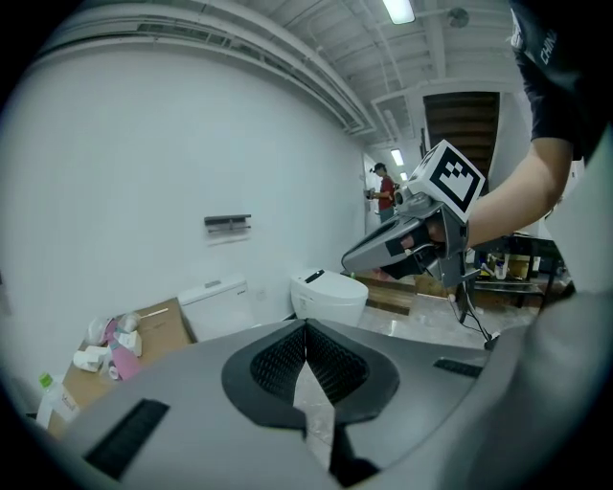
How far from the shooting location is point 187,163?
0.679 meters

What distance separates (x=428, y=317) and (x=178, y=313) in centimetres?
206.7

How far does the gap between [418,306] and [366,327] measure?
0.738 m

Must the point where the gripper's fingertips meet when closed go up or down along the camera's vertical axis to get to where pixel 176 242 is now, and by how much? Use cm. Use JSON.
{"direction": "up", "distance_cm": 7.6}

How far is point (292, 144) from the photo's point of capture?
1.312 meters

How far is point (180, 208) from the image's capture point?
2.272ft

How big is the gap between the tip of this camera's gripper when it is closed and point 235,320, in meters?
0.845

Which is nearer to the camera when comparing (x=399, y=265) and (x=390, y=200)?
(x=399, y=265)

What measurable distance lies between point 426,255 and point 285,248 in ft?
4.036

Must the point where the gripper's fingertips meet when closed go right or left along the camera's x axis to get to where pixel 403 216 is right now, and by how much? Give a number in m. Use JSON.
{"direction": "right", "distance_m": 0.112}

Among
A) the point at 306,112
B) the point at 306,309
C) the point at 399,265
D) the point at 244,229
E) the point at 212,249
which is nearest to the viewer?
the point at 399,265

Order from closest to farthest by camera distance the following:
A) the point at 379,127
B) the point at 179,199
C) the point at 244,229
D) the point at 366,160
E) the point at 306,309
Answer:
1. the point at 179,199
2. the point at 244,229
3. the point at 306,309
4. the point at 379,127
5. the point at 366,160

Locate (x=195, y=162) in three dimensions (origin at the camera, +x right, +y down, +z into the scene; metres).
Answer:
(-0.712, -0.544, 0.719)

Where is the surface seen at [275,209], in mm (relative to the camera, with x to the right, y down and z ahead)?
(-272, -327, 1224)

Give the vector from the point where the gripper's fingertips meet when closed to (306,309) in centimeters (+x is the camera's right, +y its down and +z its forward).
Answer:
(-0.4, 48.7, 106.5)

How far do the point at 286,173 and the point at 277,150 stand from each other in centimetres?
23.5

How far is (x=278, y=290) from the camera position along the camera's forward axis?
1.296m

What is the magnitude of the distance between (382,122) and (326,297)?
2939mm

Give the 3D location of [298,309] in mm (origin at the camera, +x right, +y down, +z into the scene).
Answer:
(-75, 582, 1264)

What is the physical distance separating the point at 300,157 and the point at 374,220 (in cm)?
261.1

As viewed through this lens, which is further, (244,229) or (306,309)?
(306,309)

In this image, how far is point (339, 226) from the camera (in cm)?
206.2

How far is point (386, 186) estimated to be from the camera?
2.224 metres

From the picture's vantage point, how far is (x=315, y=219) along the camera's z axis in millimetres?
1643

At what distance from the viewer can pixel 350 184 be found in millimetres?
2295

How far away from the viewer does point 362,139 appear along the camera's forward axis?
9.083 feet

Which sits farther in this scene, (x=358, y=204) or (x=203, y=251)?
(x=358, y=204)
